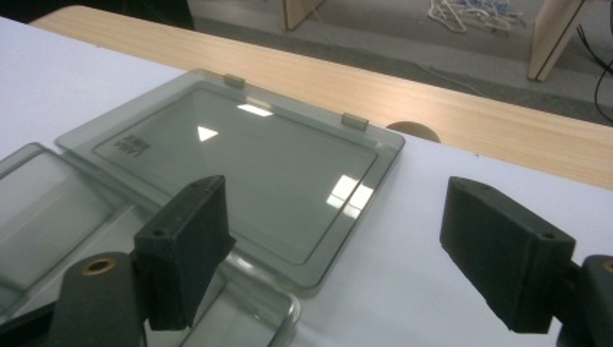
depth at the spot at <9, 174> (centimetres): 18.7
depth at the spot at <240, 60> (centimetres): 36.1
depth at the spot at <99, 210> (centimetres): 19.6
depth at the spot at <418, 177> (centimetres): 21.4
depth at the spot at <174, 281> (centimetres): 6.5
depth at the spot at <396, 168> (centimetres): 22.0
